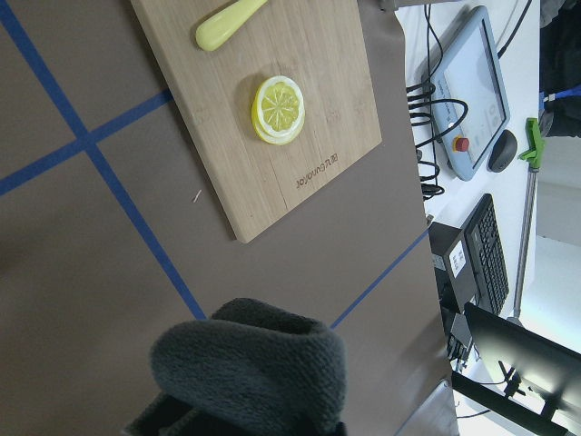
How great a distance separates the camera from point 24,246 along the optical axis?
12.68 inches

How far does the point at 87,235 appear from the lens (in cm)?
35.1

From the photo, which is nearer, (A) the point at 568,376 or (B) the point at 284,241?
(B) the point at 284,241

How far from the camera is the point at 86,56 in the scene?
31.7cm

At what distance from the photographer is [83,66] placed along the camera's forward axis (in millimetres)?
317

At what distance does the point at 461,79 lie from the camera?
0.810 m

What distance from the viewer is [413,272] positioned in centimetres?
72.9

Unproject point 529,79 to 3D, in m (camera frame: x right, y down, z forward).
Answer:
(0.603, -0.357, 1.064)

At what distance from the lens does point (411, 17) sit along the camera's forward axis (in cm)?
70.3

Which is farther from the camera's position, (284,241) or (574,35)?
(574,35)

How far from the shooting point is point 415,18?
70.8 centimetres

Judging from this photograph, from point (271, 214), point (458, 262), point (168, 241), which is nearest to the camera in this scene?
point (168, 241)

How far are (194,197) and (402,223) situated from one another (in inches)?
14.71

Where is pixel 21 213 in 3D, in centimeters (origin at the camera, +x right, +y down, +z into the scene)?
(-20.2, -0.5, 31.5)

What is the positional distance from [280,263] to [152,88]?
0.811ft

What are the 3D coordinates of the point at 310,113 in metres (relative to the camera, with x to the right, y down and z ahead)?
(0.022, -0.116, 0.459)

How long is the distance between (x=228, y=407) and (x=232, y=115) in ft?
0.954

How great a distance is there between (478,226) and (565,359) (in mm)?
379

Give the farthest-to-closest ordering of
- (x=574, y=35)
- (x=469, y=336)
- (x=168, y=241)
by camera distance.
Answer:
(x=574, y=35) → (x=469, y=336) → (x=168, y=241)

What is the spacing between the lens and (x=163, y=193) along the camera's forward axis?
387mm

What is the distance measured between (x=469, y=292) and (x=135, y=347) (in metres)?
0.837

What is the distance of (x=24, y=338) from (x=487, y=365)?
96.9cm

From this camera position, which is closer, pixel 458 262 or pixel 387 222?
pixel 387 222
